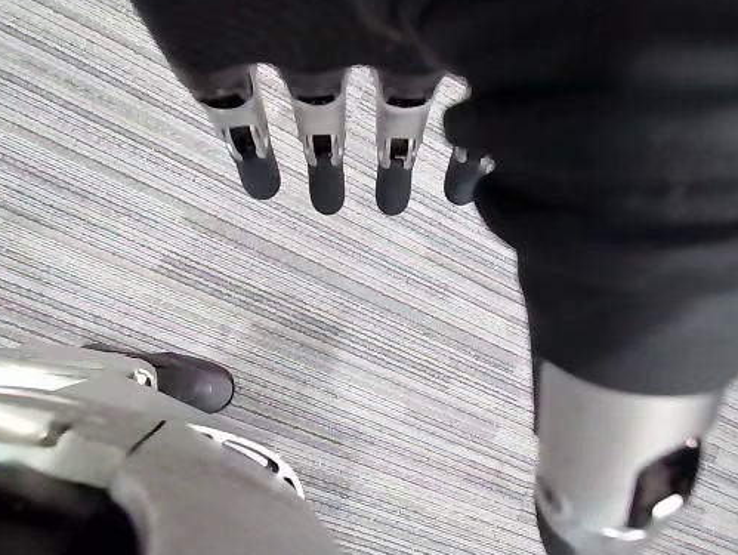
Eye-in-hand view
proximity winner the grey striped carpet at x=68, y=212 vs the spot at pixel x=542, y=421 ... the spot at pixel x=542, y=421
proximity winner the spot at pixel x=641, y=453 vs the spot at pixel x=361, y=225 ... the spot at pixel x=641, y=453
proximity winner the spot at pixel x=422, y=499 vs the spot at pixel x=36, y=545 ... the spot at pixel x=36, y=545
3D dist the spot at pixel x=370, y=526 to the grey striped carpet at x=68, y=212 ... 50.9cm
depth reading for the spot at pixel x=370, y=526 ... 54.3cm
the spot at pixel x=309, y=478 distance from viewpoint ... 53.5cm
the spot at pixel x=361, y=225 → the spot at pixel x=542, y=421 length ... 53.1cm
